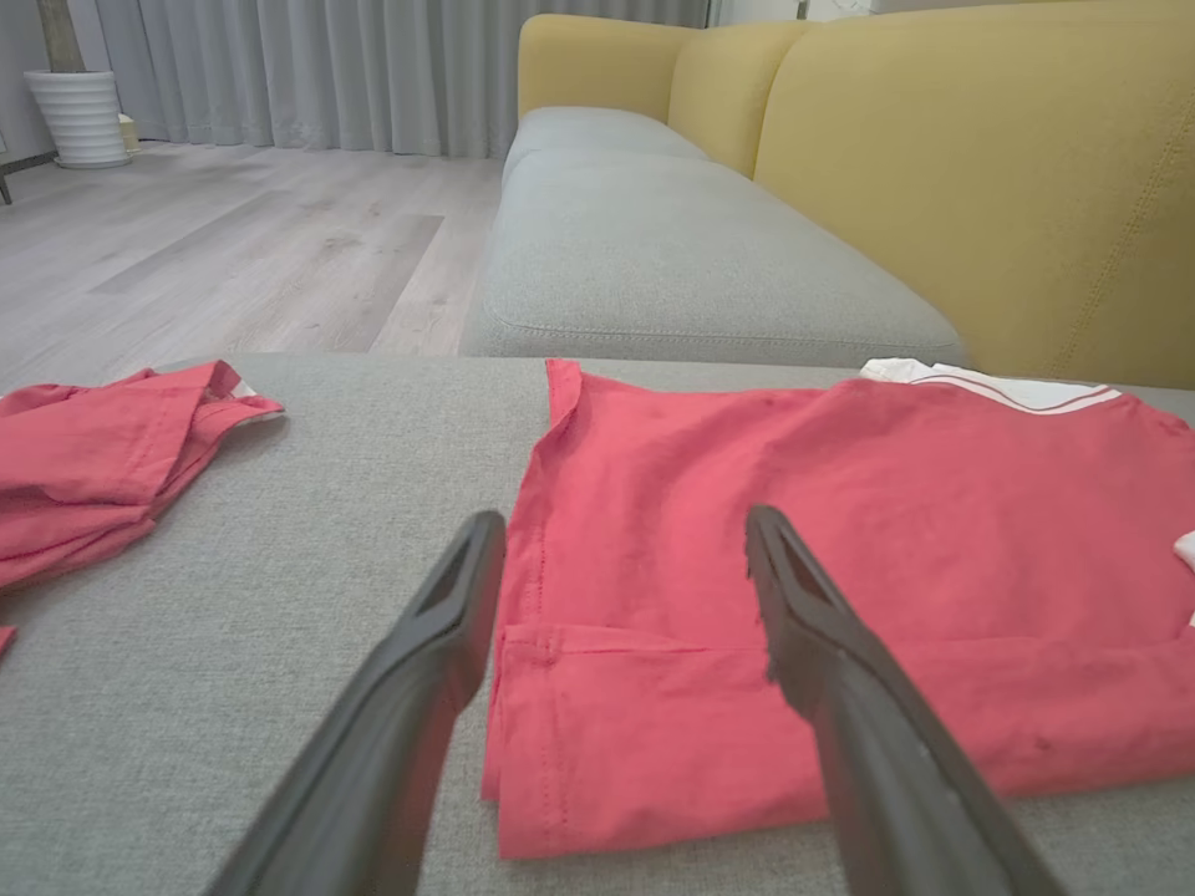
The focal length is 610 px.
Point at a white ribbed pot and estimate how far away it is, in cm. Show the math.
Position in the image: (76, 95)
Opposite edges: (48, 123), (119, 109)
Apparent size = sqrt((119 - 48)^2 + (123 - 109)^2) = 72 px
True size ≈ 27.8 cm
Distance from the camera = focal length * true size / apparent size = 610 * 27.8 / 72 = 235.5 cm
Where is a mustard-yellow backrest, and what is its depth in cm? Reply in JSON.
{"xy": [1104, 166], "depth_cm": 56.2}
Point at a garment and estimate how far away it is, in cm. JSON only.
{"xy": [995, 499], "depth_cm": 30.5}
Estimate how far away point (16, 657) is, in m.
0.206
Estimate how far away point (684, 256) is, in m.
0.705
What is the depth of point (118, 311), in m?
1.326
